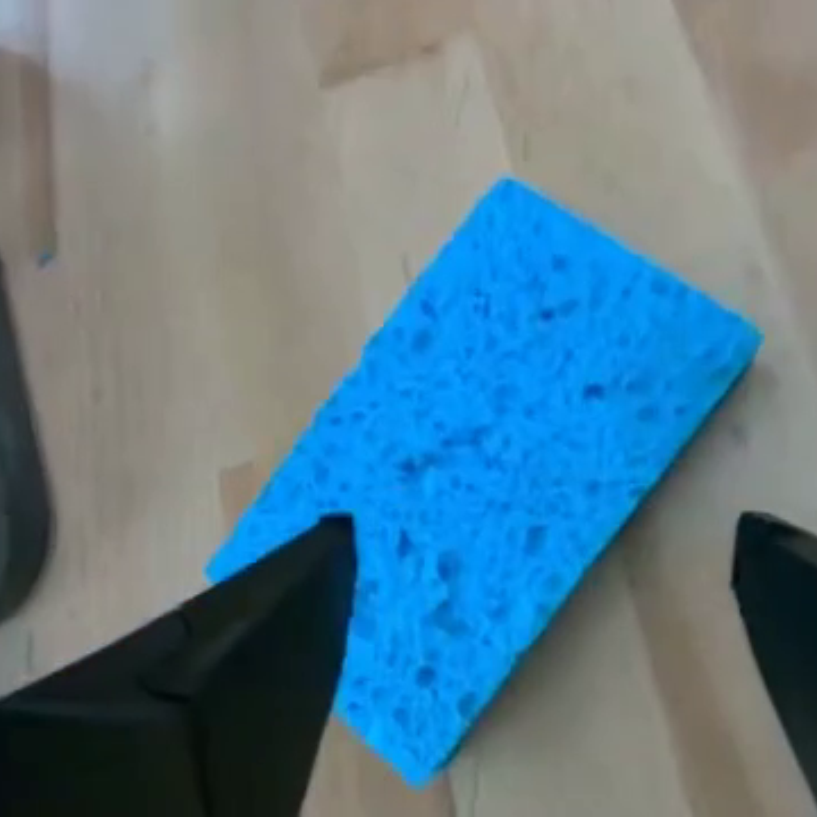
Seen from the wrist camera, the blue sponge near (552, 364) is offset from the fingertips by 0.3 cm to the right.
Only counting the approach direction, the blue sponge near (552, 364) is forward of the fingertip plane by 3.5 cm.
